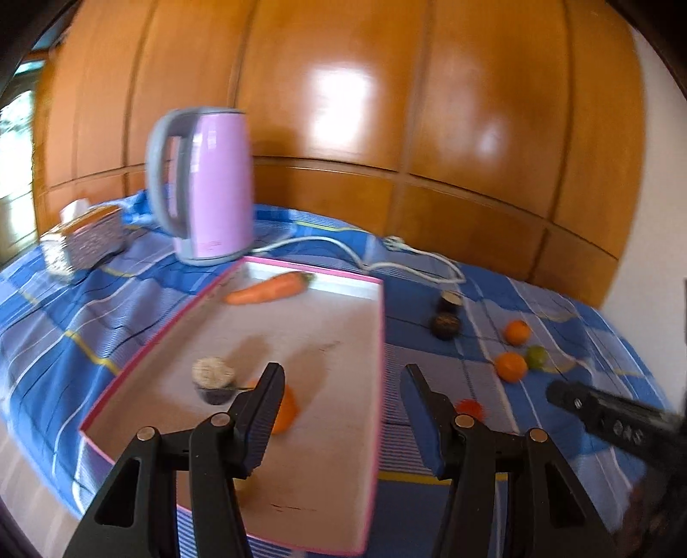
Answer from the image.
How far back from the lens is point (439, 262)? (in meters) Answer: 0.50 m.
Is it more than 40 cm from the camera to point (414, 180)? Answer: Yep.
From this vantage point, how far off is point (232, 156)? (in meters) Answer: 0.32 m.
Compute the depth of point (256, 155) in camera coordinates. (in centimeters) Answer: 50 cm.
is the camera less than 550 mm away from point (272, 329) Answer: Yep.
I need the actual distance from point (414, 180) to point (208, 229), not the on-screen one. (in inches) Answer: 16 in.
